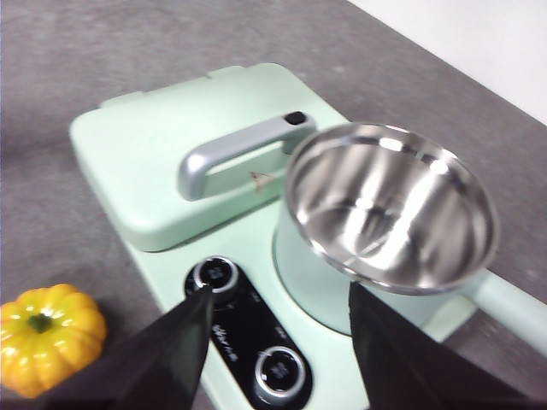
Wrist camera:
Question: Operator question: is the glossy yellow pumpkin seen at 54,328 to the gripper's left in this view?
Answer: yes

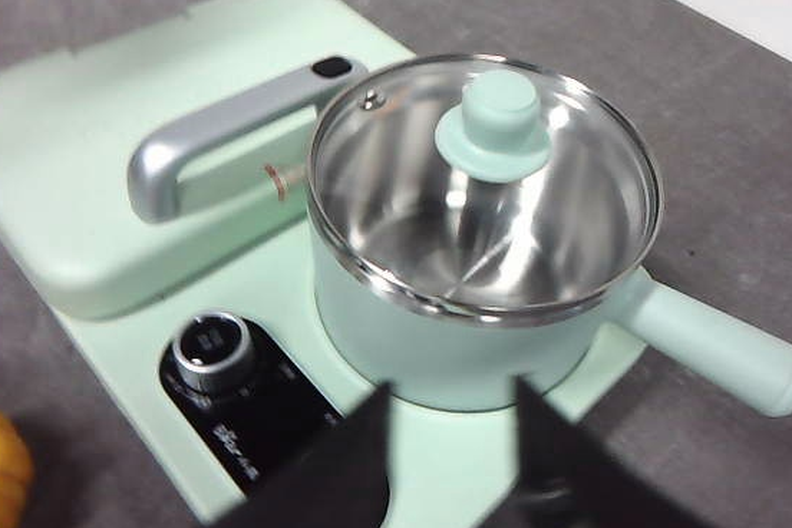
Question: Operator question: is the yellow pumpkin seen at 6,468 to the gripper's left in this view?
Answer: yes

